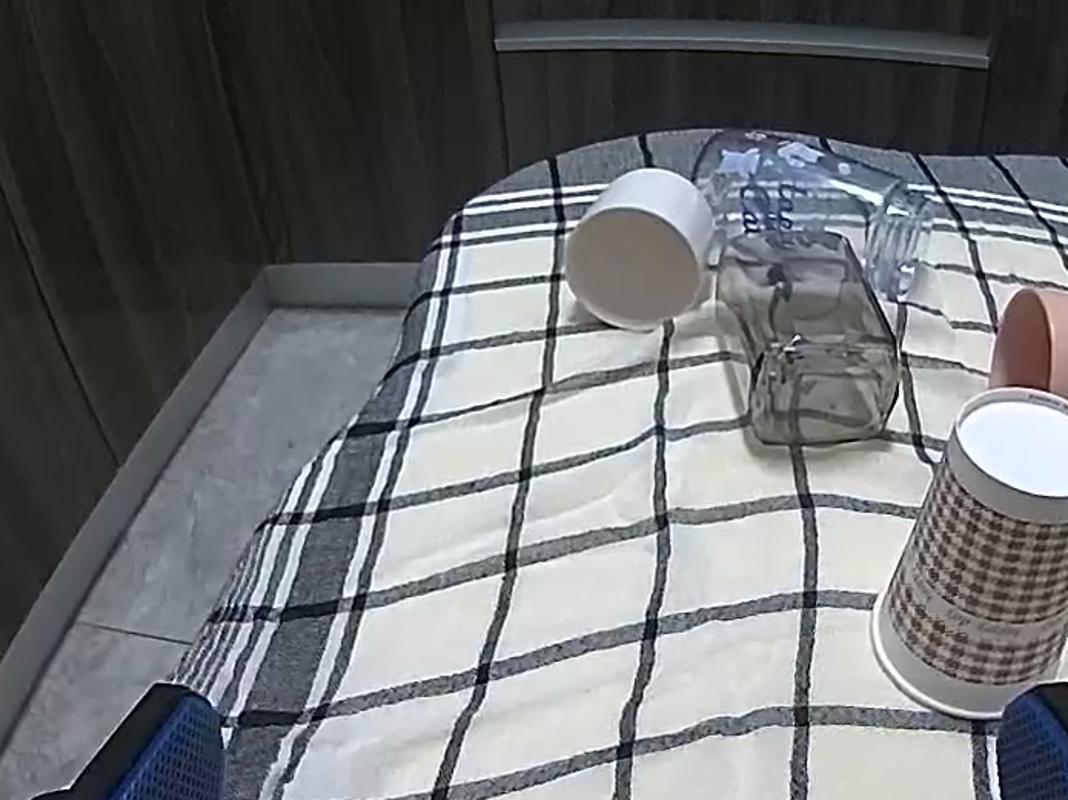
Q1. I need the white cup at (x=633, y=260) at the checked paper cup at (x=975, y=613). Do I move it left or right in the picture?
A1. Right

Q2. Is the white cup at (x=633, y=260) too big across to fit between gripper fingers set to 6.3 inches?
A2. No

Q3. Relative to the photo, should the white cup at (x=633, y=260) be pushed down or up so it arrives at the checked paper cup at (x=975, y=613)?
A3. Down

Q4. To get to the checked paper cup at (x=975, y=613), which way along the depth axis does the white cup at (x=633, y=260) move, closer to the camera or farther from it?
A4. Closer

